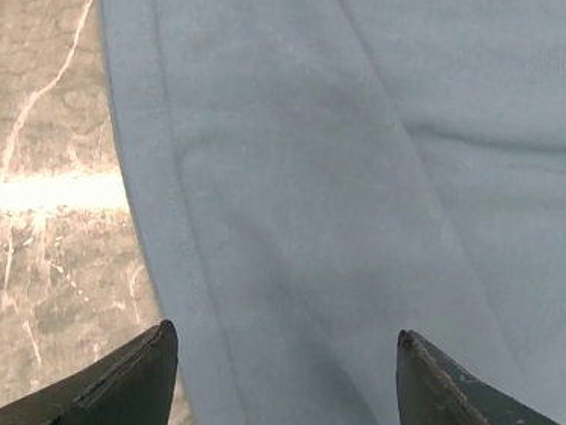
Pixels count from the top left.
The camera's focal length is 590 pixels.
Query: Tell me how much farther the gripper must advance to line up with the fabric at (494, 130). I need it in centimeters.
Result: ~16 centimeters
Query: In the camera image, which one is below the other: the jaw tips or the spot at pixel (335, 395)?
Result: the spot at pixel (335, 395)
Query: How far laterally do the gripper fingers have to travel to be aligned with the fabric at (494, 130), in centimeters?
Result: 10 centimeters to the right
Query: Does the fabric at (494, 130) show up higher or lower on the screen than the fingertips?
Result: higher
